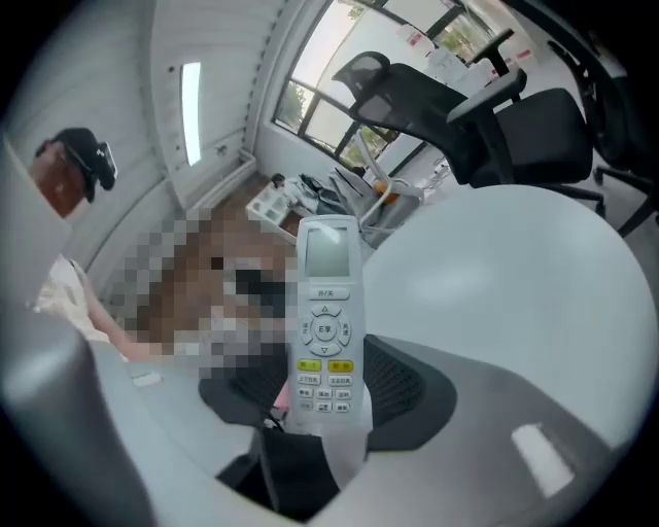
Give the pixel coordinates of a white remote control.
column 327, row 341
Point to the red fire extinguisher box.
not visible
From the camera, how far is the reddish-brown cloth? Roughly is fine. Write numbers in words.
not visible
